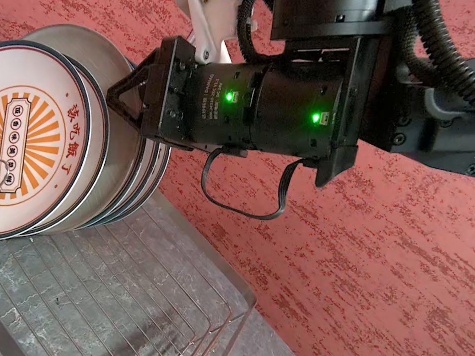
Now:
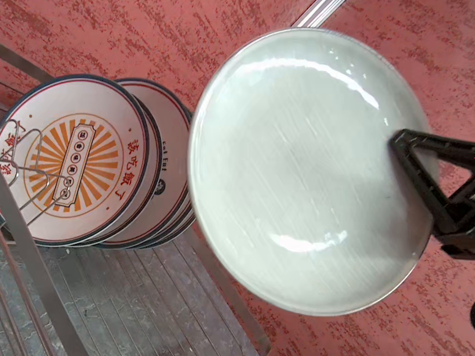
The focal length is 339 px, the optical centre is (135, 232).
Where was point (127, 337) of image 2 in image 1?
[106, 318]
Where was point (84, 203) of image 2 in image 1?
[30, 185]
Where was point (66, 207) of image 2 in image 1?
[12, 193]
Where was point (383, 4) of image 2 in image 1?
out of view
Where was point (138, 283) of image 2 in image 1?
[115, 258]
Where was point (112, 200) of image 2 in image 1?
[59, 176]
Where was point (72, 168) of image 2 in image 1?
[12, 149]
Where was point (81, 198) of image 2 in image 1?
[27, 180]
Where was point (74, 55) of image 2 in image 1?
[7, 27]
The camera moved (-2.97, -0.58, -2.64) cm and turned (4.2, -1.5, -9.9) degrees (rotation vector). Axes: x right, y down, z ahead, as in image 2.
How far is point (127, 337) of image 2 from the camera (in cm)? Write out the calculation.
In image 1: (106, 318)
Lens distortion: small, but non-square pixels can throw off triangulation
Depth ≈ 41.0 cm
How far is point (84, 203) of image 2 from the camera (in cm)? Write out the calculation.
In image 1: (30, 185)
Lens distortion: small
Corrected for the turn = (30, 185) rotated by (-4.2, 1.5, 9.9) degrees = (48, 194)
Parallax in x = 48 − 84 = -36 px
Pixels from centre = 48 − 135 = -87 px
Depth = (focal length × move right − pixels from centre × move ahead) / parallax = (339 × (-2.97) − (-87) × (-2.64)) / (-36) = (-1006.83 − 229.68) / (-36) = -1236.51 / (-36) = 34.3 cm
